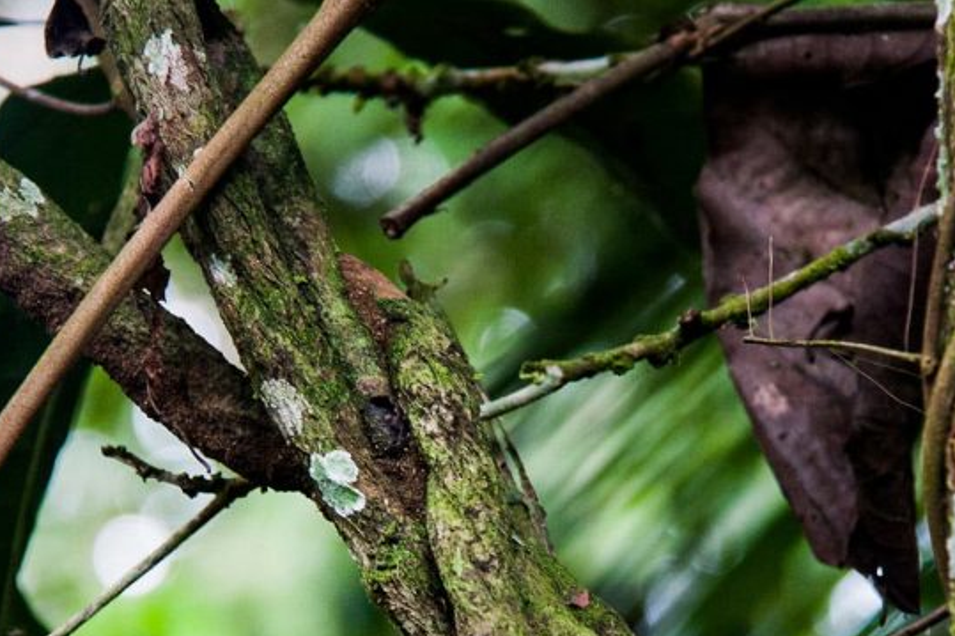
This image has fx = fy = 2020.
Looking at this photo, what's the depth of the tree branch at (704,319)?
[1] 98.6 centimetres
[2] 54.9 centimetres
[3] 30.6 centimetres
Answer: 2
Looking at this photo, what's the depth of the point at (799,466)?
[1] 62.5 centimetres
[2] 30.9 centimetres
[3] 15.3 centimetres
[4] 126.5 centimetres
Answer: 1
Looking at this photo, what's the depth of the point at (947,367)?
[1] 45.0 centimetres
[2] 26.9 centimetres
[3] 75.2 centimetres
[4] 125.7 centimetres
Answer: 1
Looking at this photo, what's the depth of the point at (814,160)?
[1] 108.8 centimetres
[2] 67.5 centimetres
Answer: 2
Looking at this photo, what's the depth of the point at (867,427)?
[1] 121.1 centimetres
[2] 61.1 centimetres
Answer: 2
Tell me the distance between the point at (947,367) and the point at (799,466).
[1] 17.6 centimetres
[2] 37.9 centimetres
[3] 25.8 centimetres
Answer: 1
